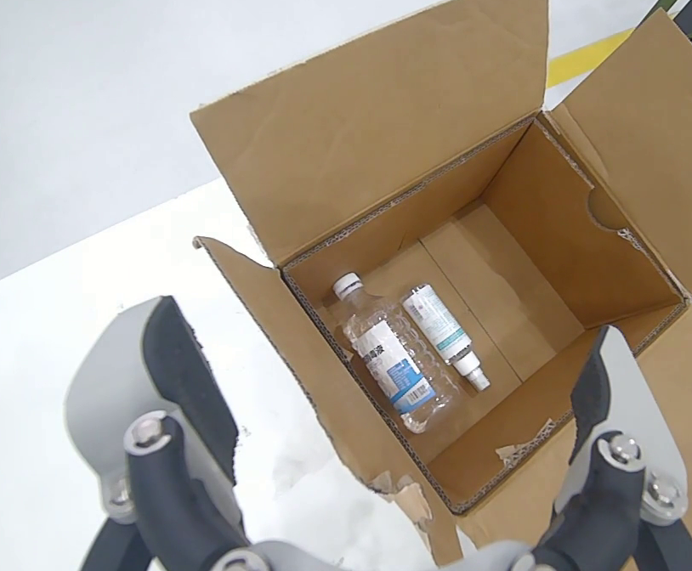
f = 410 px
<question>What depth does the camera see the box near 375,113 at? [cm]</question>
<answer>30.1 centimetres</answer>
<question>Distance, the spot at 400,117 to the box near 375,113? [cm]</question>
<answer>2.4 centimetres</answer>
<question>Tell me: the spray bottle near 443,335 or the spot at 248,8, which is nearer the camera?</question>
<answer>The spray bottle near 443,335</answer>
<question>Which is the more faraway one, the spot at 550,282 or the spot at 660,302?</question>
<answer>The spot at 550,282</answer>
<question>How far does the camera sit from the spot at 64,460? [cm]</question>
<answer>41.6 centimetres</answer>
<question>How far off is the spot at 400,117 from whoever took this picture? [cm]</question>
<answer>31.3 centimetres</answer>
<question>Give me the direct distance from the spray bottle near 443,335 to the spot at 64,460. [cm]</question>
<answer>41.1 centimetres</answer>
